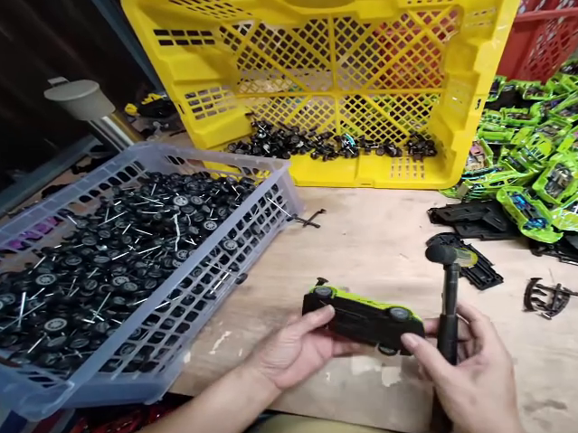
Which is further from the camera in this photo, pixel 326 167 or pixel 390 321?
pixel 326 167

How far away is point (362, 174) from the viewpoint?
540 millimetres

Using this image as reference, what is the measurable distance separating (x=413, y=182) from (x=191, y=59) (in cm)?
44.0

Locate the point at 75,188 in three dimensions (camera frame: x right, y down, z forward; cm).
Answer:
(-30.5, -5.0, 49.1)

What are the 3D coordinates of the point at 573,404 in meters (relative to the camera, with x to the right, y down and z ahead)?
(0.289, 0.256, 0.214)

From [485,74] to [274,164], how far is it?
1.031 ft

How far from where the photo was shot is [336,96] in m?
0.57

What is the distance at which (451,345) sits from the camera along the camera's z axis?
21.4cm

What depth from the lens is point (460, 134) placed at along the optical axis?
1.315ft

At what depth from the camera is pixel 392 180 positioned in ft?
1.68

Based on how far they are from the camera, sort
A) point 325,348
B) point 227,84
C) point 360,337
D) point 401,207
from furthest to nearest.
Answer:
point 227,84 → point 401,207 → point 325,348 → point 360,337

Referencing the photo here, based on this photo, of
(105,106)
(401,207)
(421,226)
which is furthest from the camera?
(105,106)

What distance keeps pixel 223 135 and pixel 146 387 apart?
53.2cm

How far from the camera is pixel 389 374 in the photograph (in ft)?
0.93

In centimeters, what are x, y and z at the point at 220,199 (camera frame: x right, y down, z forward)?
(-10.2, -3.4, 48.2)

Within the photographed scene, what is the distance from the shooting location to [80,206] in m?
0.51

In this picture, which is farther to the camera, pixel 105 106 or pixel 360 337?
pixel 105 106

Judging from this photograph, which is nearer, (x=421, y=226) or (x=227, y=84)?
(x=421, y=226)

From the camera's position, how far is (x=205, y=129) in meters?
0.55

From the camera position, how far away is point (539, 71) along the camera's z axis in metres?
0.63

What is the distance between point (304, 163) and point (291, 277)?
1.088ft

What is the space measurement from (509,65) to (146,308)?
0.98 metres

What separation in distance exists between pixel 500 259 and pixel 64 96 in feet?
2.34
